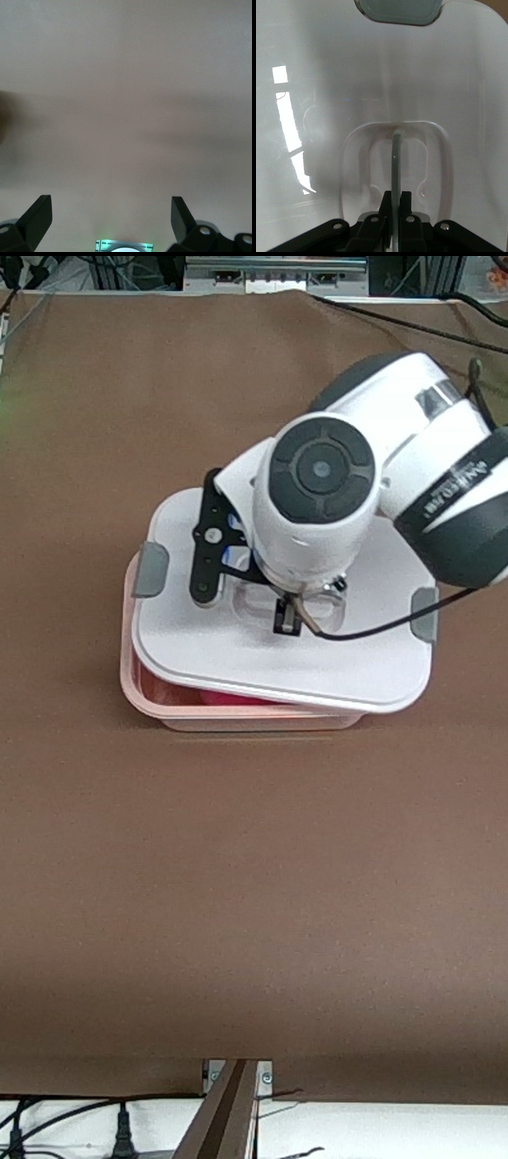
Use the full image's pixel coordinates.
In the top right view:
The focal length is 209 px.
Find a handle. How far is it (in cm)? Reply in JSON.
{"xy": [396, 160], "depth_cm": 15.5}
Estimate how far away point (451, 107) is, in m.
0.202
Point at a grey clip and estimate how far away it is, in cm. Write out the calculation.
Location: (397, 7)
Opposite edges: (359, 10), (440, 10)
Span in the image = 440 − 359 = 81 px
True span ≈ 6.6 cm
Distance = focal length × true span / span in the image = 209 × 6.6 / 81 = 17.0 cm
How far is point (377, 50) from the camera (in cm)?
17.1
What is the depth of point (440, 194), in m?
0.208
